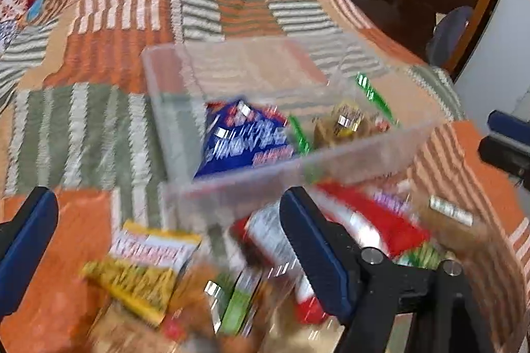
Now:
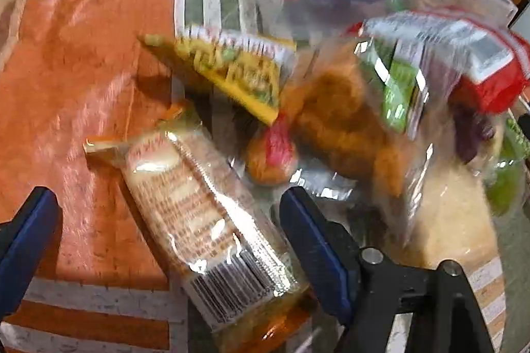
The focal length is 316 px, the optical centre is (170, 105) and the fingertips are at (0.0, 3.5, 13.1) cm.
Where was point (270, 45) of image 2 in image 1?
[175, 248]
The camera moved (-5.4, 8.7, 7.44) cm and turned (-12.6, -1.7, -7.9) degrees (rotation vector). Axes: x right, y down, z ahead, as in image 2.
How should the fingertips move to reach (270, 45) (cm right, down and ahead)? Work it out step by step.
In image 1: (175, 248)
Lens distortion: too large to triangulate
Depth ≈ 16.0 cm
Right of the camera ≈ 5.3 cm
Down from the camera ≈ -3.2 cm
Offset = (right, down, depth) - fingertips = (5.3, -3.2, 16.0) - (0.0, 3.5, 13.1) = (5.3, -6.7, 2.9) cm
Between the fingers? no
